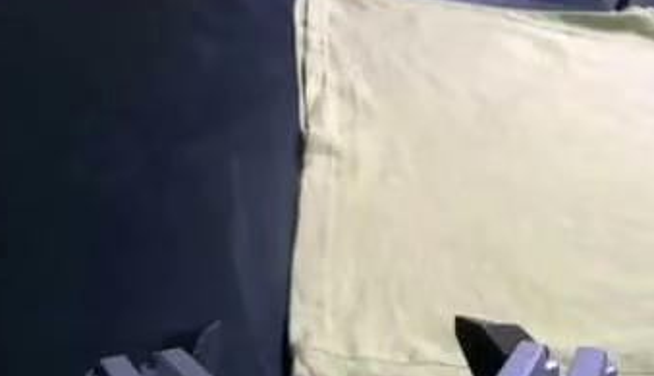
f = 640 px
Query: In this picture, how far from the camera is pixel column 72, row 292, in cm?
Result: approx. 26.7 centimeters
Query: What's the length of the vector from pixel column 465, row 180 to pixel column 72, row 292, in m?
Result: approx. 0.226 meters
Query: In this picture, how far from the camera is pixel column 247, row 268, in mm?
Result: approx. 294 millimeters
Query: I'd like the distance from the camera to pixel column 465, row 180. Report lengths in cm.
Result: approx. 37.9 centimeters
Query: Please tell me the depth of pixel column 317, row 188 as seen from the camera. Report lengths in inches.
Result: approx. 13.9 inches
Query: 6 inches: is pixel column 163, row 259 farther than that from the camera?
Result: yes
